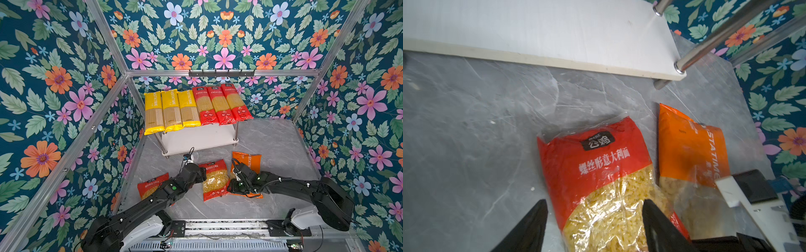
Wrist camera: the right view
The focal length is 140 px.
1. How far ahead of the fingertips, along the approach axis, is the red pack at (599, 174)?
74 mm
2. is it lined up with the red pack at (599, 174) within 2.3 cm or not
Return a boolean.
false
